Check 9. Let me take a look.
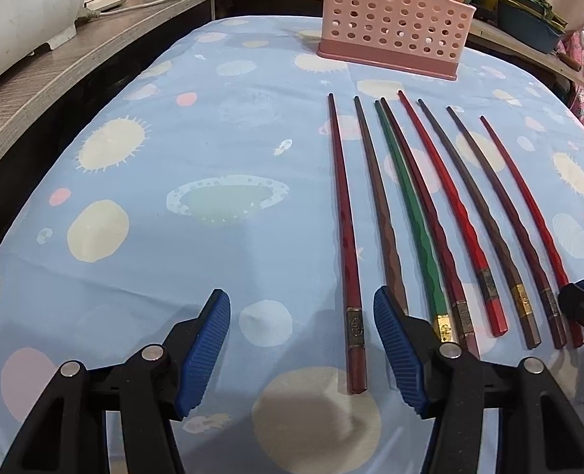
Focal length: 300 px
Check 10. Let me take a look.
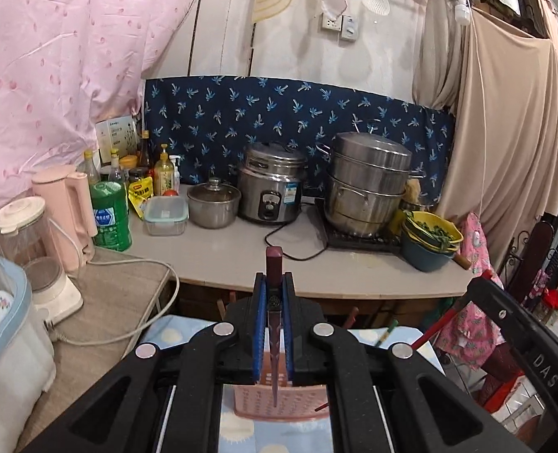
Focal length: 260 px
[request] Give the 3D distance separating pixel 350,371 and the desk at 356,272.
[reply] About 71.2cm.
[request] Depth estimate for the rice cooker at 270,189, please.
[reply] 83.4cm from the camera.
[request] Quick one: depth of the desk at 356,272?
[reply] The desk at 356,272 sits about 73.8cm away.
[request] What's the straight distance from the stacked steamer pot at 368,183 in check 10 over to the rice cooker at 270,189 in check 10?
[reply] My estimate is 31.5cm.
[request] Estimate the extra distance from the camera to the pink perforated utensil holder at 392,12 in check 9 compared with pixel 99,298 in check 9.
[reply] 11.7cm.
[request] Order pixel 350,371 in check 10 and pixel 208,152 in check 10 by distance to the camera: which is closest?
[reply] Pixel 350,371 in check 10 is closest.
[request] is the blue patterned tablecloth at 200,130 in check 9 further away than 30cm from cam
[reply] Nope.
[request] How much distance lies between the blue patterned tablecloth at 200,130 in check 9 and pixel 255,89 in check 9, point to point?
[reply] I get 7.6cm.
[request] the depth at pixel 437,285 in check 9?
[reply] Somewhere near 14.5cm.
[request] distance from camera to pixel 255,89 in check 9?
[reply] The camera is 25.5cm from pixel 255,89 in check 9.
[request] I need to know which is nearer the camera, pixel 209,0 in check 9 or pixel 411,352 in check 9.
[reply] The nearer one is pixel 411,352 in check 9.
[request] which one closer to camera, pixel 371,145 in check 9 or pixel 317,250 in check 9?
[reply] Pixel 317,250 in check 9, I think.
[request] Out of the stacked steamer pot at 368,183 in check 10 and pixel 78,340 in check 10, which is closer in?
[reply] Pixel 78,340 in check 10 is nearer the lens.
